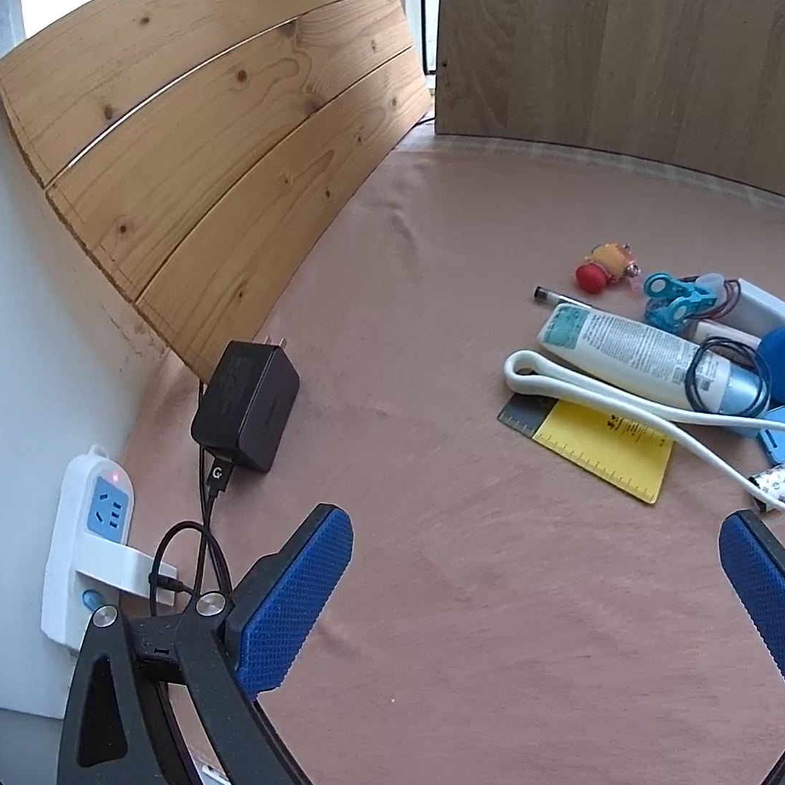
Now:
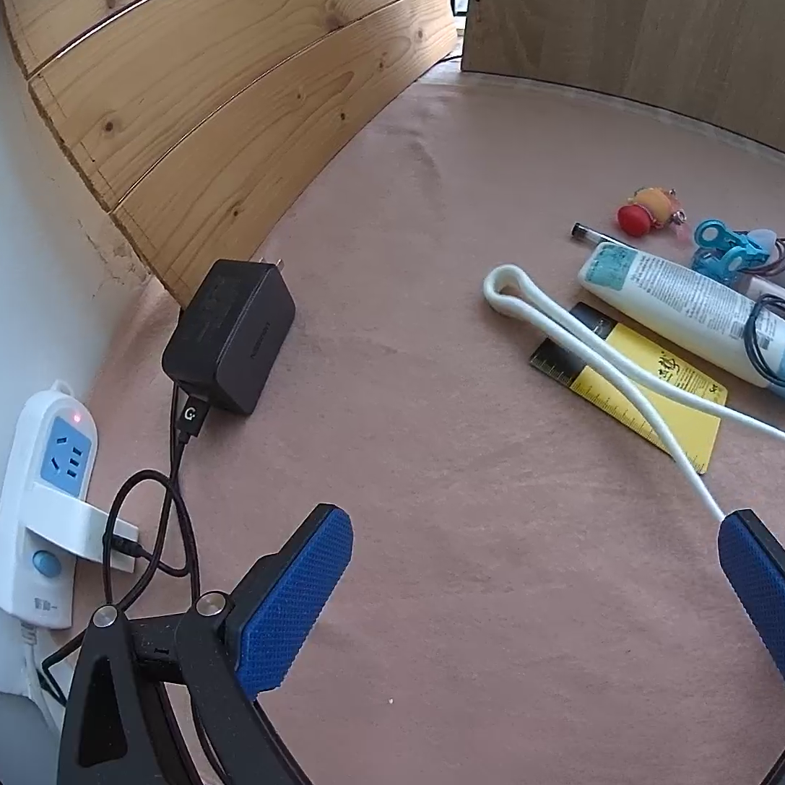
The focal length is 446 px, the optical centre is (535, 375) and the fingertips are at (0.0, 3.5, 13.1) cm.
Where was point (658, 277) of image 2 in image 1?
[607, 334]
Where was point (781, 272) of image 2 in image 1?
[728, 313]
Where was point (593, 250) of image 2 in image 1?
[552, 313]
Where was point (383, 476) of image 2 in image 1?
[380, 519]
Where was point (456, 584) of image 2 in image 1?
[442, 604]
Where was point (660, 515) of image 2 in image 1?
[614, 541]
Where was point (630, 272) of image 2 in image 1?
[581, 332]
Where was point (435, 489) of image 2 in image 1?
[423, 528]
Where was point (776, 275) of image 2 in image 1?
[723, 316]
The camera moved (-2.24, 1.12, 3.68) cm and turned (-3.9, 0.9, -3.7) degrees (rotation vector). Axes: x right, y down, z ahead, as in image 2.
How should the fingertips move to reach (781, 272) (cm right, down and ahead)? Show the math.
Same point in image 1: (728, 313)
Lens distortion: too large to triangulate
Depth ≈ 23.3 cm
Right of the camera ≈ 14.8 cm
Down from the camera ≈ -6.2 cm
From the fingertips = (right, down, depth) − fingertips = (14.8, -6.2, 23.3) − (0.0, 3.5, 13.1) = (14.8, -9.7, 10.2) cm
Would closing now pinch that exact spot? no
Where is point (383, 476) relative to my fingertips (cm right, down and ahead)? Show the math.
Same point in image 1: (380, 519)
Lens distortion: too large to triangulate
Depth ≈ 17.3 cm
Right of the camera ≈ -6.3 cm
Down from the camera ≈ 4.2 cm
From the fingertips = (right, down, depth) − fingertips = (-6.3, 4.2, 17.3) − (0.0, 3.5, 13.1) = (-6.3, 0.7, 4.2) cm
Would closing now pinch that exact spot? no
